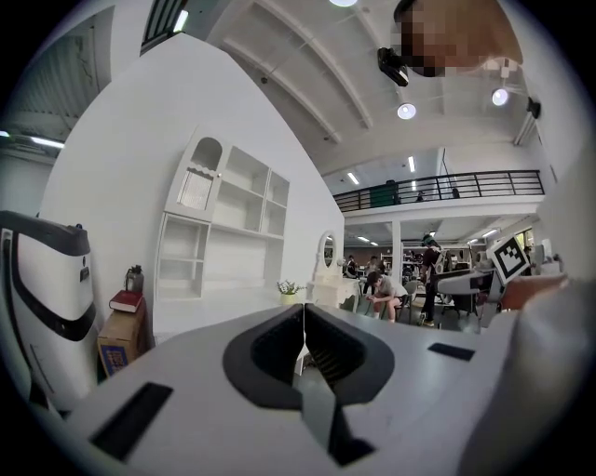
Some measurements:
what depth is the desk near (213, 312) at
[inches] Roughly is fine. about 24 in
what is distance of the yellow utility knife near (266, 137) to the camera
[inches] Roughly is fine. yellow utility knife not found
